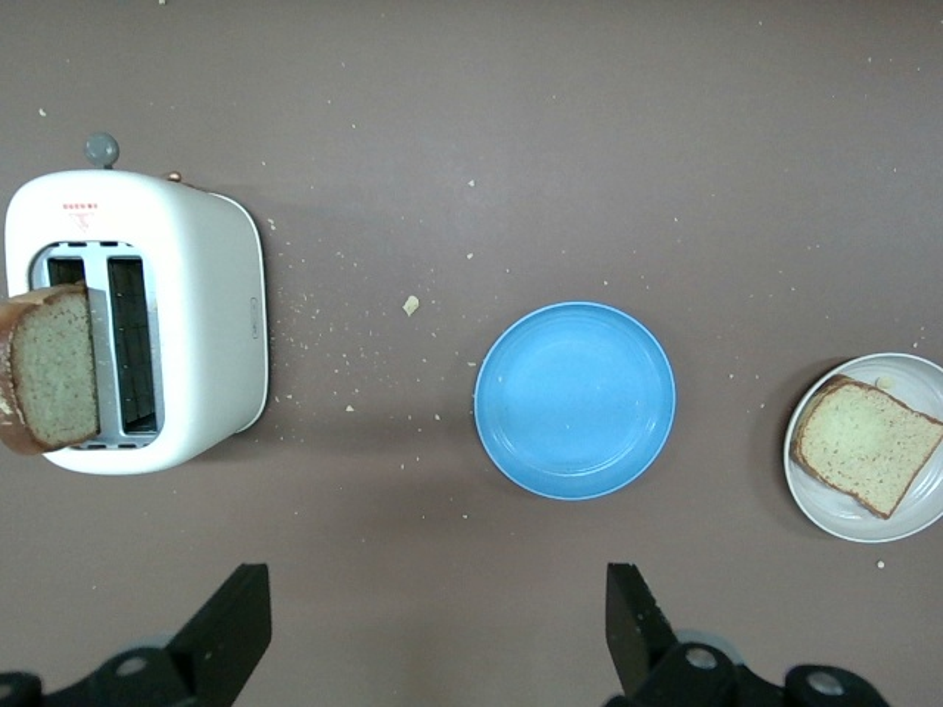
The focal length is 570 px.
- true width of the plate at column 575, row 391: 19.8 centimeters.
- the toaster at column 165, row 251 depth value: 40.0 centimeters.
